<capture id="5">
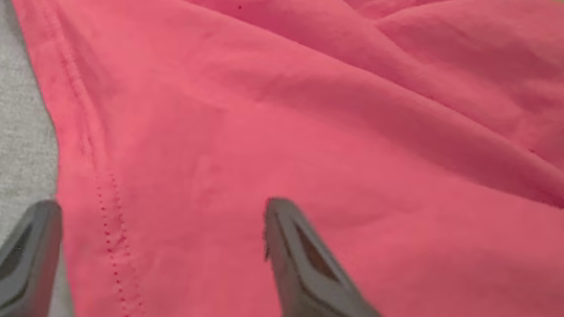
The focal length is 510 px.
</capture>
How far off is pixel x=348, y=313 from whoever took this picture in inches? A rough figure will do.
3 in
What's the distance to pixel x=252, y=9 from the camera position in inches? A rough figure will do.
11 in
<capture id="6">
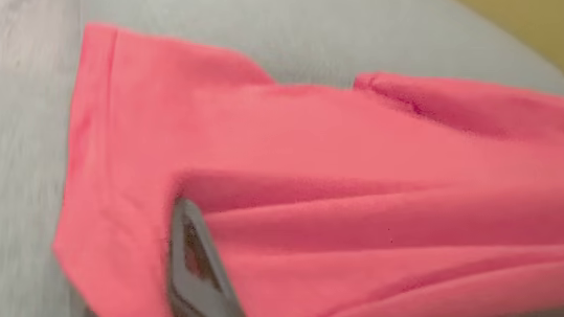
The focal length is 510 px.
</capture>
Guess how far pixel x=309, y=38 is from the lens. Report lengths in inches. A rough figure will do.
20 in
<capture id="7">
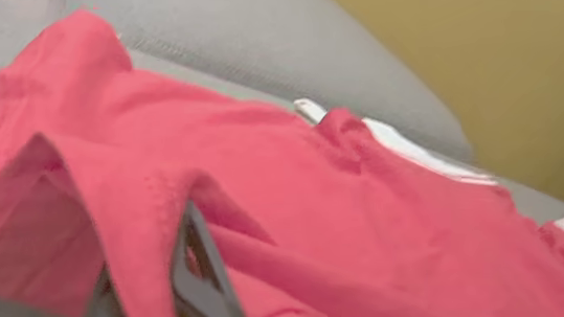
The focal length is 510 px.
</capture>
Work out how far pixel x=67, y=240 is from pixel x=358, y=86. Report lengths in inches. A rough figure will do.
23 in
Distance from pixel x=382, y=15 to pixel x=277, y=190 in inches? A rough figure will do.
38 in
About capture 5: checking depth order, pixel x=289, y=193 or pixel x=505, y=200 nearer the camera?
pixel x=289, y=193
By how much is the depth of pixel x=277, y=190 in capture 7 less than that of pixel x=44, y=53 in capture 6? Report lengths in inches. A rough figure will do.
30 in
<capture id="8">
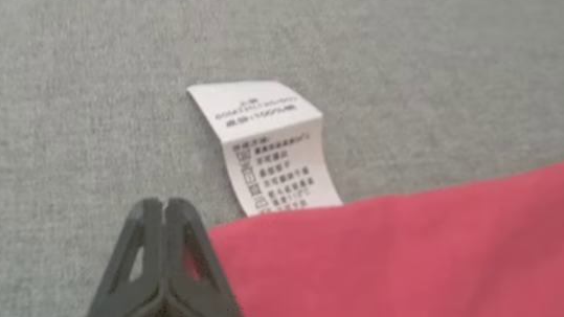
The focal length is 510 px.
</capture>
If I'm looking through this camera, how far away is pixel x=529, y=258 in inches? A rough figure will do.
5 in
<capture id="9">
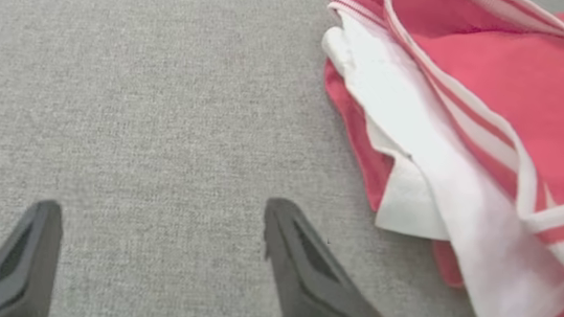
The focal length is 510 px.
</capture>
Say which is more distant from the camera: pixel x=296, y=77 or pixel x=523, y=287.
pixel x=296, y=77
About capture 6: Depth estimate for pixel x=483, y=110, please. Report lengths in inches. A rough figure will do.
10 in
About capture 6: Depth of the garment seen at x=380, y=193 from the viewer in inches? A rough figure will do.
7 in
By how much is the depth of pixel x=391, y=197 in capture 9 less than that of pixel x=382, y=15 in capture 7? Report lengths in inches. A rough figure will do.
39 in
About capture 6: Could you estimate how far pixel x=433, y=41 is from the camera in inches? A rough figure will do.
24 in
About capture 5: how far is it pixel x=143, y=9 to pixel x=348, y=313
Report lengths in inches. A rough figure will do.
8 in
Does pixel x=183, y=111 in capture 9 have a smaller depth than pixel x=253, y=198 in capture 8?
no
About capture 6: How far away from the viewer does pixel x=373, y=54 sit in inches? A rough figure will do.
21 in
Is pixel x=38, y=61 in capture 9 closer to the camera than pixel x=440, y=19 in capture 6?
yes
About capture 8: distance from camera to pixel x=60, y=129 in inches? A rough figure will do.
5 in
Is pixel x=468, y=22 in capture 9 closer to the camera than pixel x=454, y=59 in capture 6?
yes
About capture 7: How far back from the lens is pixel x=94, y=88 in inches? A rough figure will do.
10 in
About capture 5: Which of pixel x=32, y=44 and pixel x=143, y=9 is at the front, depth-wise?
pixel x=32, y=44
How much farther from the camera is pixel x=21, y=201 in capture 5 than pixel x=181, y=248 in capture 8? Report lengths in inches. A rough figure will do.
2 in
